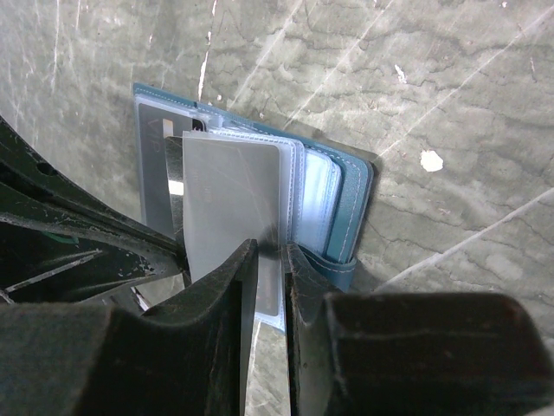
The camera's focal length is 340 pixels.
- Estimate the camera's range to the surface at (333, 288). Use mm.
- 92 millimetres.
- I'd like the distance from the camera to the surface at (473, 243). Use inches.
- 4.3 inches.
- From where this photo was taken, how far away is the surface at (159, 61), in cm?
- 18.9 centimetres.
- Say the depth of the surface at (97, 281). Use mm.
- 173 millimetres.
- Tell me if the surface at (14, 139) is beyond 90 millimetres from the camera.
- Yes.
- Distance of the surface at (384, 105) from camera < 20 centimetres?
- Yes.
